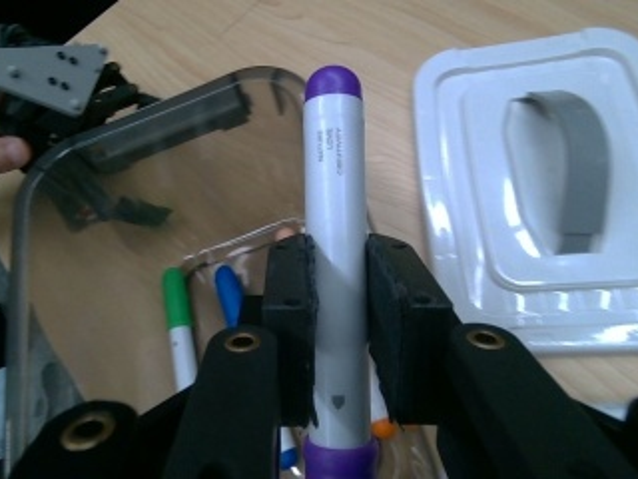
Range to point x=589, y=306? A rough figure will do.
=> 26 centimetres
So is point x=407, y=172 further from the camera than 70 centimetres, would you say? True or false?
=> False
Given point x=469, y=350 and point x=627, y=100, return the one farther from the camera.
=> Point x=627, y=100
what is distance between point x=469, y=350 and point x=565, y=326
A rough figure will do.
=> 23 centimetres
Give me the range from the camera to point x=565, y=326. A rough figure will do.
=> 26 centimetres
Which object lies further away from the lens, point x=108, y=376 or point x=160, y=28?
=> Point x=160, y=28
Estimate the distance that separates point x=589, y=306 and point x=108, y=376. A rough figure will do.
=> 32 centimetres
